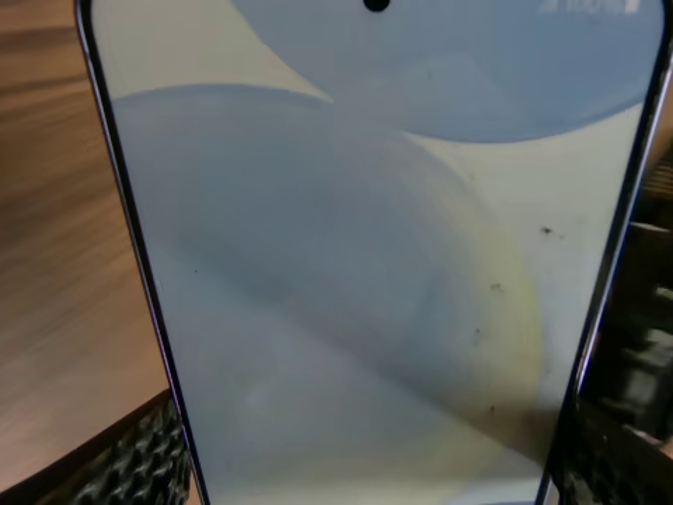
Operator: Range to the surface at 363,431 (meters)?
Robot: 0.091 meters
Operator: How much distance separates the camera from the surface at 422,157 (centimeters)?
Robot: 6.6 centimeters
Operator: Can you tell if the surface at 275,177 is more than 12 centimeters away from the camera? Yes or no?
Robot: No
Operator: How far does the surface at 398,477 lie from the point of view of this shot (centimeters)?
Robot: 9.6 centimeters
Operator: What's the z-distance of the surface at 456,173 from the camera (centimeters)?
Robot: 6.6 centimeters
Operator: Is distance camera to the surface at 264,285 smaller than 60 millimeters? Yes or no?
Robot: No
